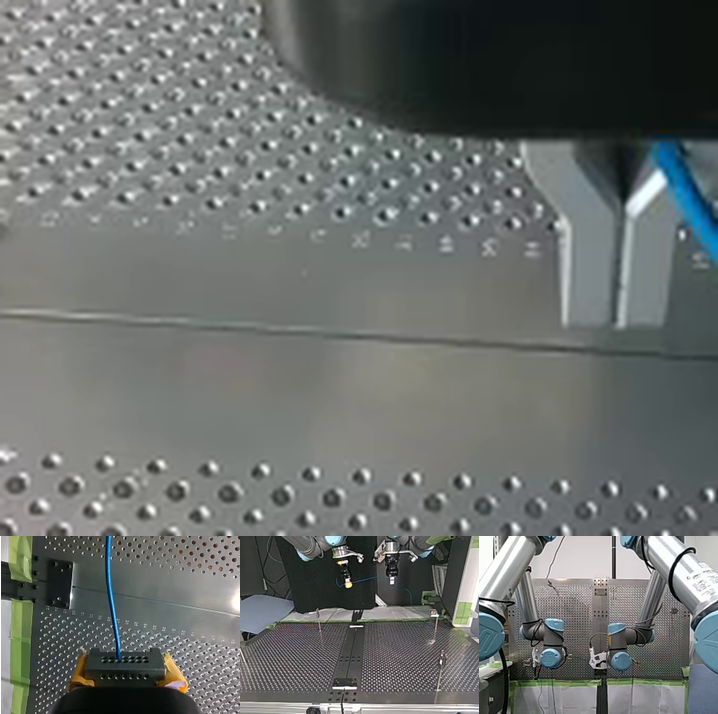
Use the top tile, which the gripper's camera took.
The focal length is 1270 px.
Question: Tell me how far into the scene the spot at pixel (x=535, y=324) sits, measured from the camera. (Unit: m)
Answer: 0.561 m

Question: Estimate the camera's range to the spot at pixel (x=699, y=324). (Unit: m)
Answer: 0.561 m

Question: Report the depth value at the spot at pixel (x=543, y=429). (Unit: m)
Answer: 0.527 m

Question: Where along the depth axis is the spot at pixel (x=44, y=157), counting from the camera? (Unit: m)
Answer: 0.623 m

